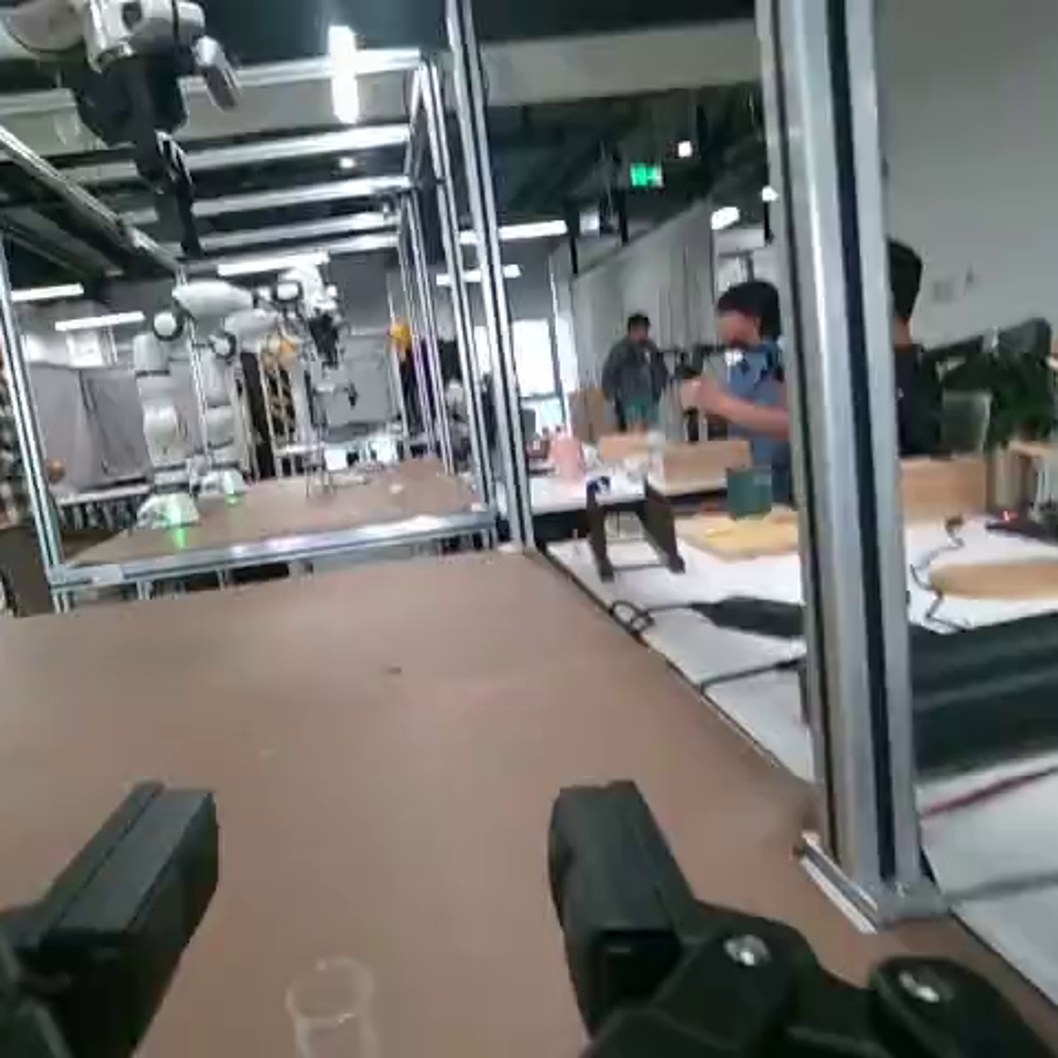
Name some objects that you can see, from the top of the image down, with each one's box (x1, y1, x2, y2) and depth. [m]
green exit sign: [630, 163, 663, 190], 6.183 m
wooden board: [597, 432, 655, 463], 2.927 m
wooden board: [661, 439, 752, 492], 2.456 m
wooden board: [899, 456, 990, 525], 1.432 m
wooden board: [75, 461, 476, 564], 3.087 m
black metal stand: [584, 478, 685, 582], 1.489 m
wooden board: [677, 507, 798, 560], 1.435 m

